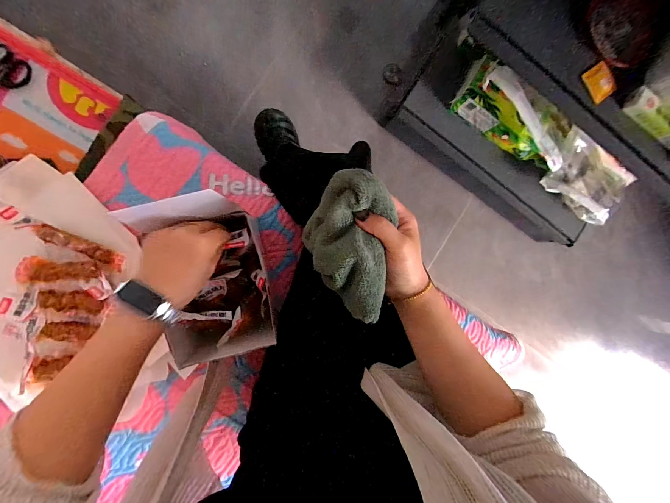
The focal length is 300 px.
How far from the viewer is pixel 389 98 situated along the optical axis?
87.7 centimetres

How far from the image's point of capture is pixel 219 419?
52.2 cm

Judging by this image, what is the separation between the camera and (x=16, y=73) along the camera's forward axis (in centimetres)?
46.8

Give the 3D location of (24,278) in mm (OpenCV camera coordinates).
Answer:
(-475, 41, 452)

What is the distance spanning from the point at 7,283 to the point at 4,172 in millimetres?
165

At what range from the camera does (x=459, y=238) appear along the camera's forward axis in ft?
3.45

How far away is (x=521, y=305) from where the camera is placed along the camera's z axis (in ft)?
3.33

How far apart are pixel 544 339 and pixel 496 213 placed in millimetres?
550

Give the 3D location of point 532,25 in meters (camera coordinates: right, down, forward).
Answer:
(0.392, -0.448, 0.585)

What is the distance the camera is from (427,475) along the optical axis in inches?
7.83

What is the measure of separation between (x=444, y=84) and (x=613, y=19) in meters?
0.33

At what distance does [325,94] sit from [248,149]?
0.28 m

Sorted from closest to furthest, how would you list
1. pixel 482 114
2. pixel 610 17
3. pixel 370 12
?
1. pixel 610 17
2. pixel 482 114
3. pixel 370 12

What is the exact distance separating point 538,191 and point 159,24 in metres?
1.19

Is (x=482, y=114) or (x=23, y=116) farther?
(x=482, y=114)

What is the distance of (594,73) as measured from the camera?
56.5cm

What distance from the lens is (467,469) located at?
19.8cm

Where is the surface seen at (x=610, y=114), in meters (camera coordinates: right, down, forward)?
(0.550, -0.272, 0.590)

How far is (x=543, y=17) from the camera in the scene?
0.57 metres

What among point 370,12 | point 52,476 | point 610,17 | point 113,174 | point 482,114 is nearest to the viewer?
point 52,476

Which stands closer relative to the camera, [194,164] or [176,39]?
[194,164]

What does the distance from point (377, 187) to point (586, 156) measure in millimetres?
852

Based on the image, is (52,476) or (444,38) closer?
(52,476)
